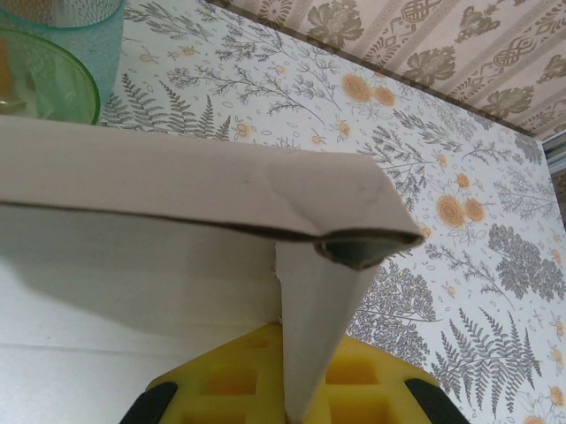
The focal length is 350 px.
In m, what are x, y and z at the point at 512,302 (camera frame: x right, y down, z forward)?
(0.256, 0.103, 0.385)

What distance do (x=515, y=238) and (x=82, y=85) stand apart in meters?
0.477

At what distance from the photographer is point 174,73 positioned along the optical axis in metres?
0.319

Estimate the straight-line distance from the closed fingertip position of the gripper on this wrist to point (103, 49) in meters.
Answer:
0.216

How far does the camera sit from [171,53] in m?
0.326

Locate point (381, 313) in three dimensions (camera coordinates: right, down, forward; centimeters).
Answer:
(8.8, 9.3, 31.5)

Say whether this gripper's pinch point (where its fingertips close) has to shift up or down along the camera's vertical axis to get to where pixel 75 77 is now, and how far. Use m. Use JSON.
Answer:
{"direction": "up", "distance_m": 0.111}

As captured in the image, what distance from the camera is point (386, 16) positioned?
38.5 cm

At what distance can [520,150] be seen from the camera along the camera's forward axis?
50.4cm

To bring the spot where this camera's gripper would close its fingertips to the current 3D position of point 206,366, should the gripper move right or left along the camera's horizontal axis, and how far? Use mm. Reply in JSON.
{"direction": "left", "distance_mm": 17}

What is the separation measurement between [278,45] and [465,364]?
38.5 cm

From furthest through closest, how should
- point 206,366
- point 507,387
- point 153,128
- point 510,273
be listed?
point 510,273 > point 507,387 > point 153,128 > point 206,366

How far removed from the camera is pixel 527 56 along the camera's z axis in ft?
1.372

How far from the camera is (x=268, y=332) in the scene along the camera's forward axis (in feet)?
0.277

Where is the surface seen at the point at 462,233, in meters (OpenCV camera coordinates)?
(0.204, 0.025, 0.394)

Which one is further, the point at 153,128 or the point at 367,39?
the point at 367,39

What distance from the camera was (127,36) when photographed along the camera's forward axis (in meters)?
0.314

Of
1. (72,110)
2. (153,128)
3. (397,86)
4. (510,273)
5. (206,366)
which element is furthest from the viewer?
(397,86)

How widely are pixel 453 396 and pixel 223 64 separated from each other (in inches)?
15.20

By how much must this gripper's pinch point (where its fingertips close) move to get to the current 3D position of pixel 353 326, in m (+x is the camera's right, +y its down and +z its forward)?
(0.058, 0.064, 0.206)

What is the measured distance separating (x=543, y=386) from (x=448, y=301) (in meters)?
0.139

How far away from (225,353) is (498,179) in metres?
0.490

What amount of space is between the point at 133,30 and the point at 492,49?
404 millimetres

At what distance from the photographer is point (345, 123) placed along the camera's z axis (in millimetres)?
382

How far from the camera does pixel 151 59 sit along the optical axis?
31.5 cm

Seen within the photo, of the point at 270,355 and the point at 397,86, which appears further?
the point at 397,86

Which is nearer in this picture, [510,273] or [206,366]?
[206,366]
